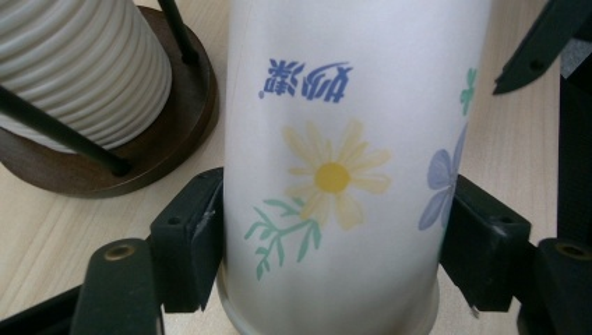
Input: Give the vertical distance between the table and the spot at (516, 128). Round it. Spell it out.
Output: zero centimetres
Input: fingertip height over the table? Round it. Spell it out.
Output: three centimetres
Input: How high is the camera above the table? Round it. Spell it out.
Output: fourteen centimetres
